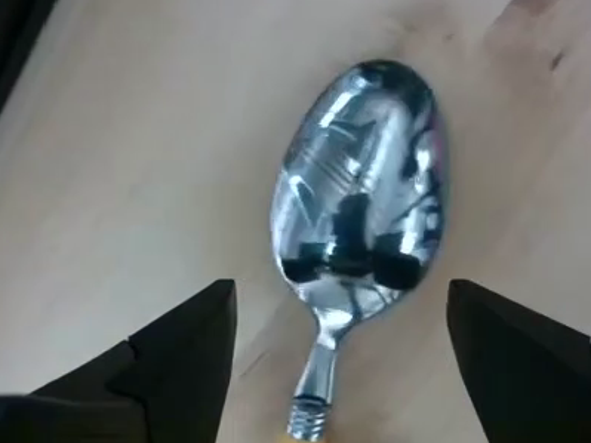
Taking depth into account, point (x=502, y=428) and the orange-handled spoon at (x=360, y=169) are 6 cm apart.
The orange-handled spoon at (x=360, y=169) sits 10 cm from the camera.
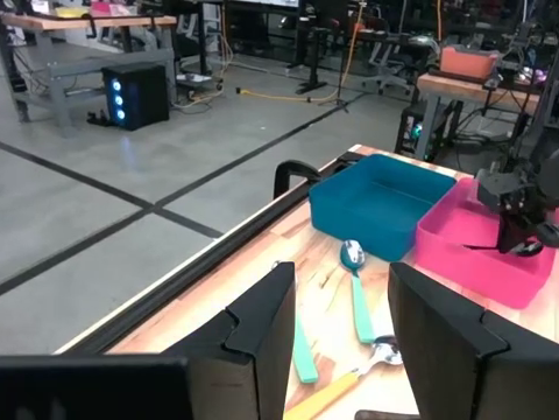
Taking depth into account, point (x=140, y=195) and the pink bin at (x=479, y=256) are 223 cm apart.
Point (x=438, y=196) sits 74 cm from the camera.
